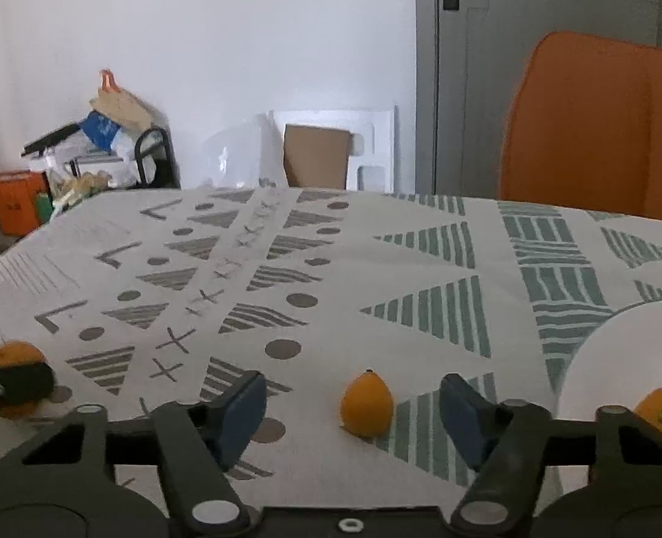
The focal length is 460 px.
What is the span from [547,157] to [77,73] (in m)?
2.00

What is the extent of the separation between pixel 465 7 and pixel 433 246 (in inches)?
51.54

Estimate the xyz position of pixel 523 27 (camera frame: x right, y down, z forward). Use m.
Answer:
(0.621, -0.791, 1.251)

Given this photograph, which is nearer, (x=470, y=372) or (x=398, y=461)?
(x=398, y=461)

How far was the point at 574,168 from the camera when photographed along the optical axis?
52.9cm

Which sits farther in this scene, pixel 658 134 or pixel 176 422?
pixel 658 134

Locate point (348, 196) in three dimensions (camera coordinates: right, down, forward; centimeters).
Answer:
(1.6, -6.6, 41.3)

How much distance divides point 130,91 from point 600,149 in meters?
1.80

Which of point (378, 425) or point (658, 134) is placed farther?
point (658, 134)

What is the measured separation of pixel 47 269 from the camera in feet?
1.14

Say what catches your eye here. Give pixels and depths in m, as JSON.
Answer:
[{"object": "small pear-shaped orange fruit", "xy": [367, 404], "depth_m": 0.192}, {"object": "orange chair", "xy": [645, 130], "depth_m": 0.529}, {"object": "grey door", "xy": [547, 20], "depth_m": 1.215}]

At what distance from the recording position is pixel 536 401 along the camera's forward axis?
7.89 inches

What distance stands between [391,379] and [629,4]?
5.233 feet

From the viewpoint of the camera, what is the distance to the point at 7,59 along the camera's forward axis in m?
1.74

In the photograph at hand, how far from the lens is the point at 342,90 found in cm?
153.6

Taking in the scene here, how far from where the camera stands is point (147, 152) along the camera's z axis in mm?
1675

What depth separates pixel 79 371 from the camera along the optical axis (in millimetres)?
237

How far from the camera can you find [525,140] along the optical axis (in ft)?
1.70
